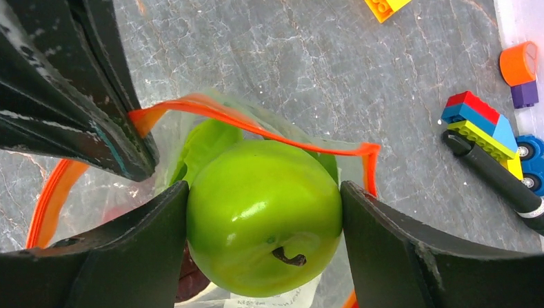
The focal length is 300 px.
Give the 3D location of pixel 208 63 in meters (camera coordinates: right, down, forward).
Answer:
(-0.076, -0.108, 0.354)

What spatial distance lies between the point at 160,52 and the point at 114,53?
268 millimetres

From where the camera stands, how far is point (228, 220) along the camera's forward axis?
0.383 feet

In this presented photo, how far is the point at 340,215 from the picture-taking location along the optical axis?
137 millimetres

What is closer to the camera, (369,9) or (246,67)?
(246,67)

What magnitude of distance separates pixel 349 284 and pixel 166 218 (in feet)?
1.10

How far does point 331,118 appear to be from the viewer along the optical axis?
0.39 metres

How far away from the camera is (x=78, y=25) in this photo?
0.08m

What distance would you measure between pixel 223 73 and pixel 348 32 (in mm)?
184

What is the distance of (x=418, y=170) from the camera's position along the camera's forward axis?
417 millimetres

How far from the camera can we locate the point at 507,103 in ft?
1.55

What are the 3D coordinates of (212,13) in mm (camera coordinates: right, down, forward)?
(-73, -171, 360)

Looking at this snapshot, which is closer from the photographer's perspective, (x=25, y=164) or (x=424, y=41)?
(x=25, y=164)

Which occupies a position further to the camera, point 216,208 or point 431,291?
point 216,208

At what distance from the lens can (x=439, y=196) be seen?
1.389 feet

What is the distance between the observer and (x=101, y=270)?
2.60 inches

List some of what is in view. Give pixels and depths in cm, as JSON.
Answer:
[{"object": "green apple", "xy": [254, 213], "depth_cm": 11.6}]

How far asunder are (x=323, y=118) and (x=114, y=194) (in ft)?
0.85
